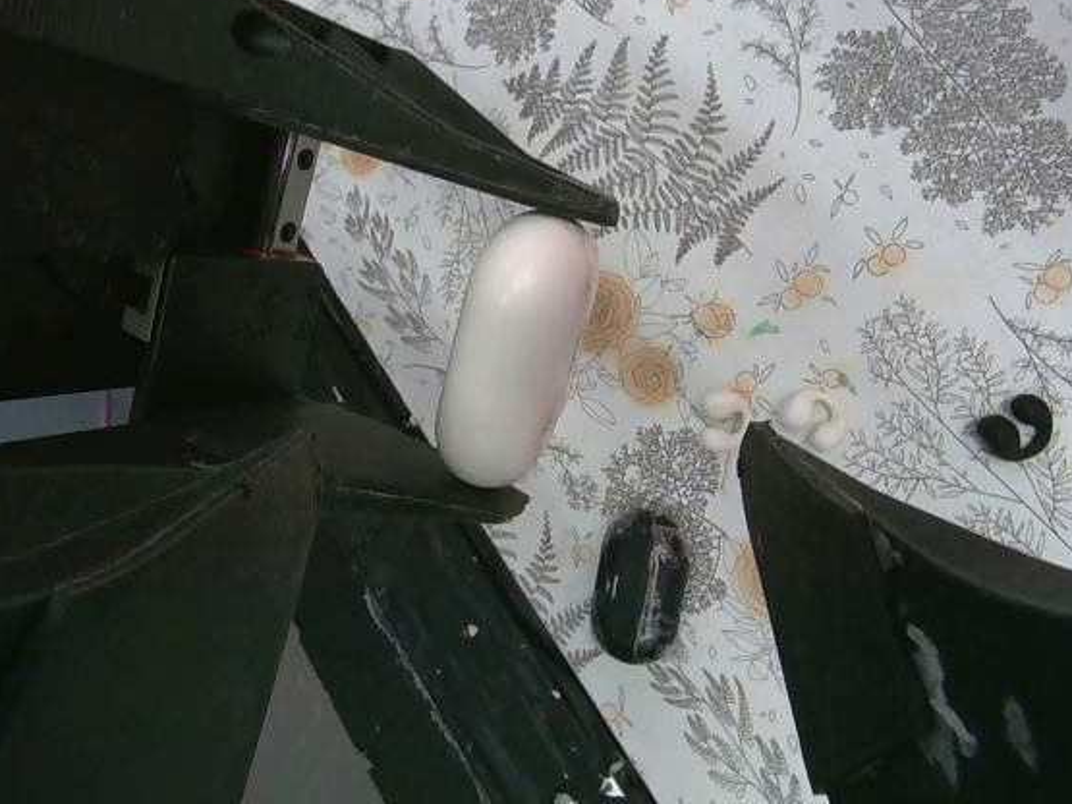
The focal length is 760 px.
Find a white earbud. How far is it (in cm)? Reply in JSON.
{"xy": [810, 408], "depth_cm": 32.1}
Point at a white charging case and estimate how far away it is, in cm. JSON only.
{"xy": [526, 310], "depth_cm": 15.6}
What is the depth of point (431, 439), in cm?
40.3
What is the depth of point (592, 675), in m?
0.356
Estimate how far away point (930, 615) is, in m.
0.077
